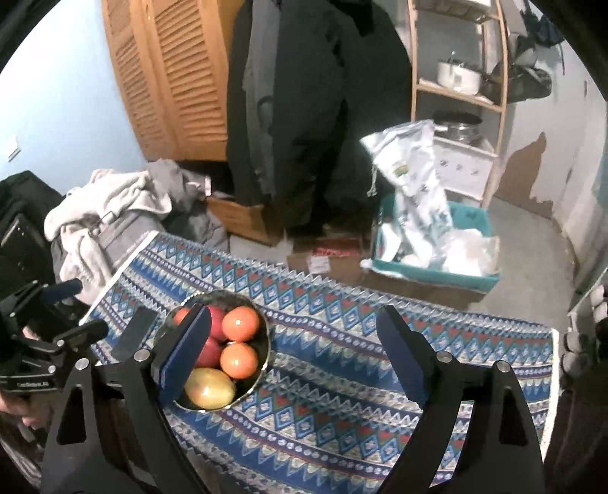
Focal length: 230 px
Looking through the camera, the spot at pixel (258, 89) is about 47.4 cm away.
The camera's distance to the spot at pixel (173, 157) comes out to 92.7 cm.
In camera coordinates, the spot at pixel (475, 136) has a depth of 53.8 cm.
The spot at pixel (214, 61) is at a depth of 51.0 cm.
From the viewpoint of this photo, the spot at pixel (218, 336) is 38.2 cm away.
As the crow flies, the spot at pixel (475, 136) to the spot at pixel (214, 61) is 85.9 cm.
